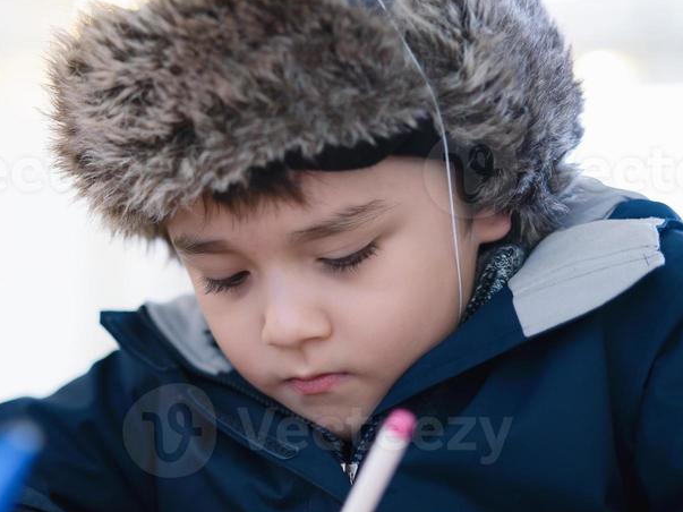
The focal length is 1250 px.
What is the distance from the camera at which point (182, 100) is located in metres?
0.86

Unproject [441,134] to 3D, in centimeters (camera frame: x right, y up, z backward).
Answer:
(7, 9, -93)

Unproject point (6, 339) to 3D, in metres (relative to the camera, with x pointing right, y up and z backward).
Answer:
(-0.76, -0.19, -2.79)

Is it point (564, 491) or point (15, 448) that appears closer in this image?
point (15, 448)

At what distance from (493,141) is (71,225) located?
1.97 m

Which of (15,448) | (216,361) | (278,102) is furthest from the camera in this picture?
(216,361)

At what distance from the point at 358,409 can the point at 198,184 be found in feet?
0.72

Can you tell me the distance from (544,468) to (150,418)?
0.34m

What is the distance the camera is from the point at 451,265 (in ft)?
3.10

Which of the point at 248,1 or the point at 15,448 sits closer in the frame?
the point at 15,448

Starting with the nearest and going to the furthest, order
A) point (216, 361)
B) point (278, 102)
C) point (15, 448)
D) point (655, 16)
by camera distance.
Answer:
point (15, 448) < point (278, 102) < point (216, 361) < point (655, 16)

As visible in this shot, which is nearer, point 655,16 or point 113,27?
point 113,27

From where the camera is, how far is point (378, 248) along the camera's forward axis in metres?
0.90

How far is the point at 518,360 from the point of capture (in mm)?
933

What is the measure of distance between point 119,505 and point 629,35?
1.51 m

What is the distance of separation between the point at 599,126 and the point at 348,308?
1398 millimetres

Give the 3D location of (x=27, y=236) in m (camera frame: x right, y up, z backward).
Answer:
(-0.71, 0.04, -2.78)

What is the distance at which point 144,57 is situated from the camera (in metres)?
0.88

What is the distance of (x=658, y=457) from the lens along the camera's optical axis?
0.86m

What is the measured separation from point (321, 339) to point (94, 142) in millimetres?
224

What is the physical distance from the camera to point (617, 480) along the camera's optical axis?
2.94 ft

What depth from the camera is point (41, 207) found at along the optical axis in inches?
110

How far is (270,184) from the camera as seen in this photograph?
86cm
